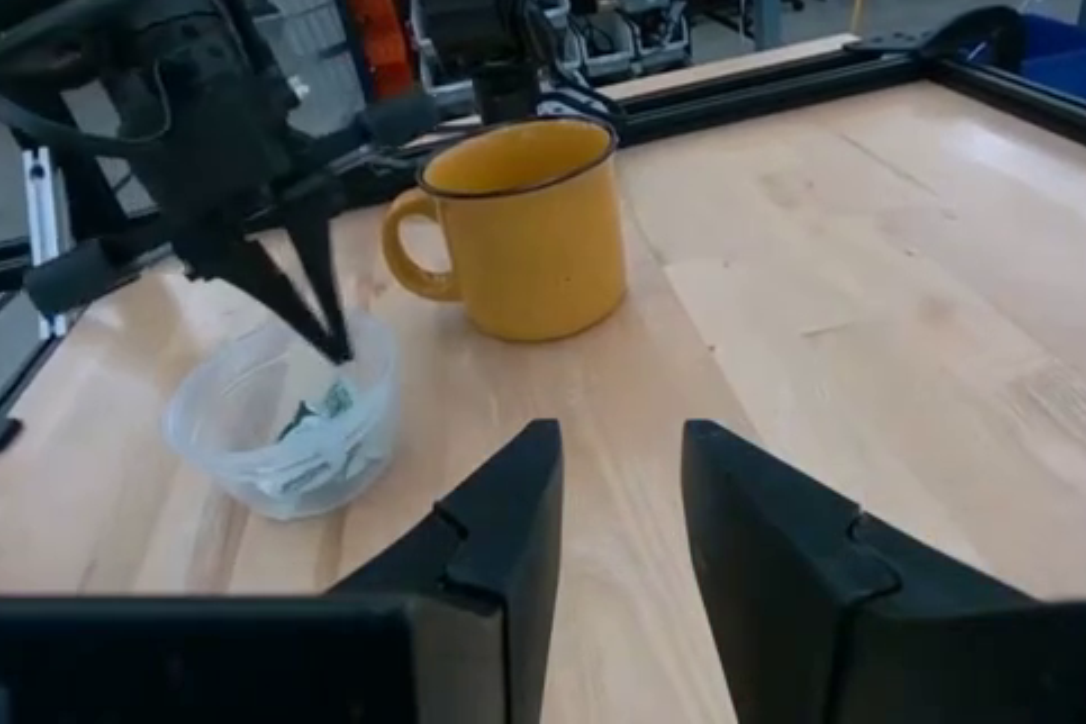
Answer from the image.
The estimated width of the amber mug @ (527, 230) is 9 cm.
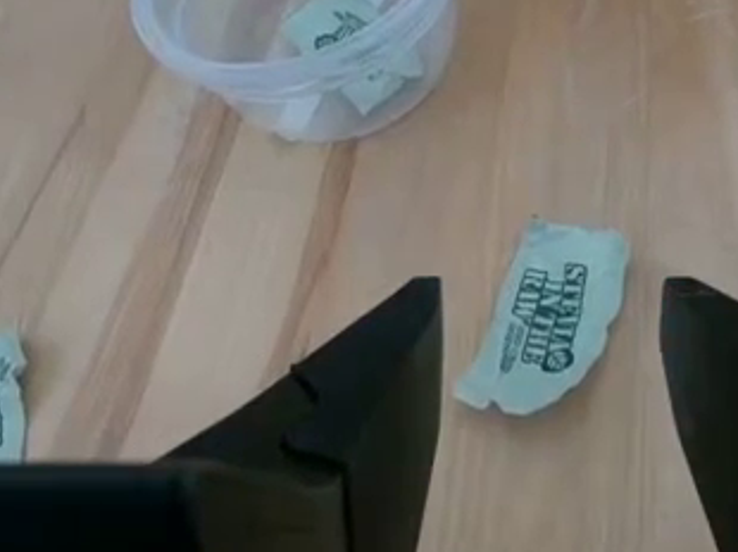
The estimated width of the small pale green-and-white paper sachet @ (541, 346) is 3 cm.
